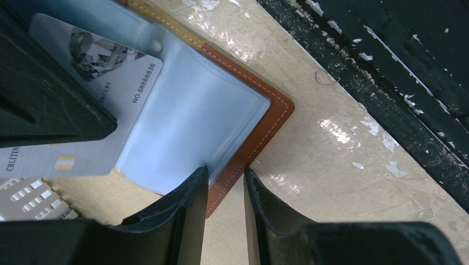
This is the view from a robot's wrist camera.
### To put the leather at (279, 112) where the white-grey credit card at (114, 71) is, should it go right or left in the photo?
left

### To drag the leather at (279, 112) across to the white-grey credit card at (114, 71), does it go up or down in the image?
up

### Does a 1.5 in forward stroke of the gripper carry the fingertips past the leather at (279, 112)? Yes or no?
yes

